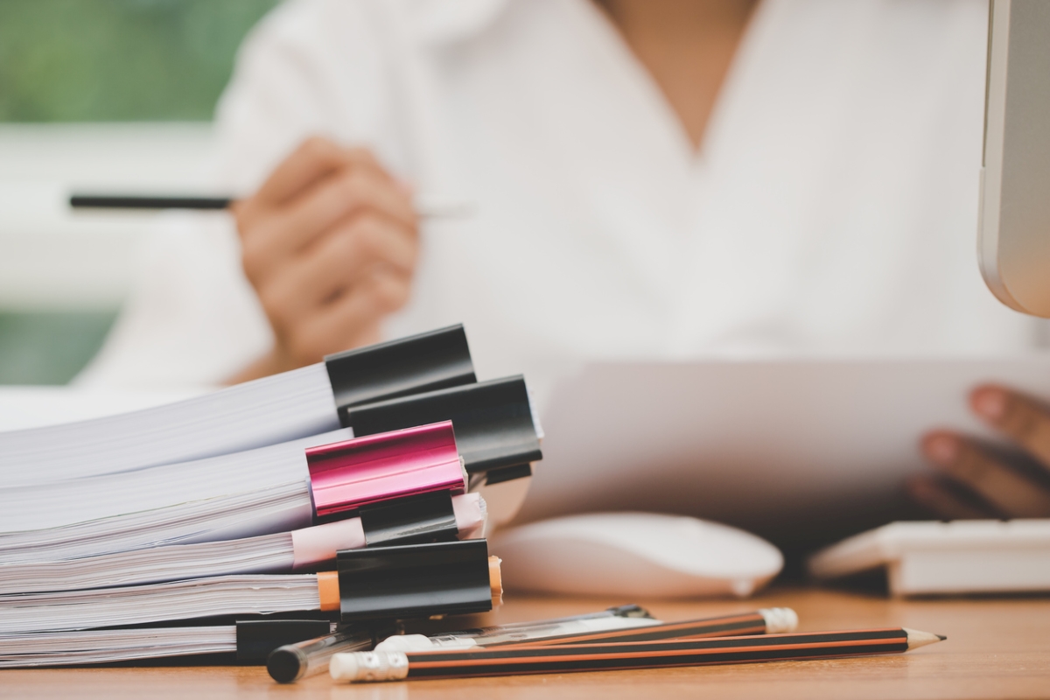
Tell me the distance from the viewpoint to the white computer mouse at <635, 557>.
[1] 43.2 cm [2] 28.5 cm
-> 1
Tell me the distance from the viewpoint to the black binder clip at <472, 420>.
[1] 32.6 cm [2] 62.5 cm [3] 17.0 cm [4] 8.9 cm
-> 1
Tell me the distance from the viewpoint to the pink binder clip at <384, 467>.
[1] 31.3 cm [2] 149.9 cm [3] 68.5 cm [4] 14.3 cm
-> 1
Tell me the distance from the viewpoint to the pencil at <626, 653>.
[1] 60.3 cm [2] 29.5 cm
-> 2
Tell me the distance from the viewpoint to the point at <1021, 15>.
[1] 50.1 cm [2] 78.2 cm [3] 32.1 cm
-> 3
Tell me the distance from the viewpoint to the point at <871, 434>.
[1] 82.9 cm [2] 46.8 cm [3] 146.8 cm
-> 2
